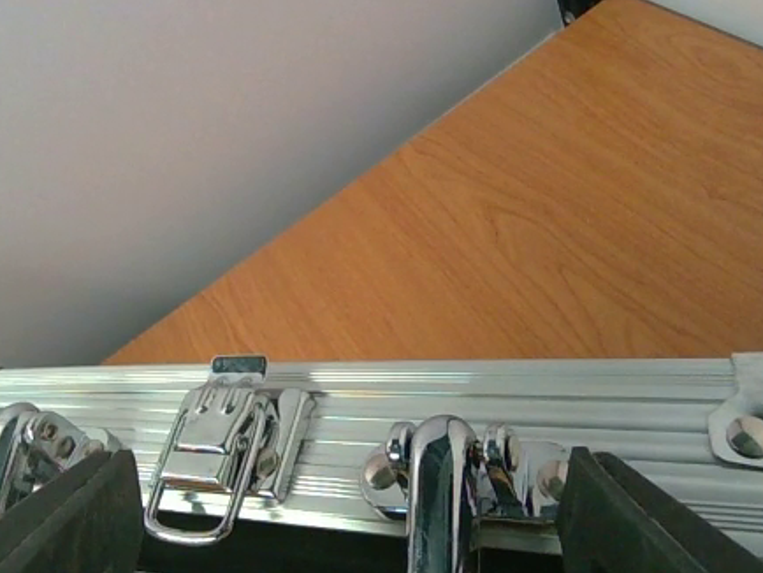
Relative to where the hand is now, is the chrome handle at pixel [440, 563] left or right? right
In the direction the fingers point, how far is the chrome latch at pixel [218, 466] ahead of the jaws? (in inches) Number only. 0.9
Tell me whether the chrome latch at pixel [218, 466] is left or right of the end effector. left
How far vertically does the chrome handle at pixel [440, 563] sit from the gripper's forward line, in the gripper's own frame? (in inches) down: 0.3
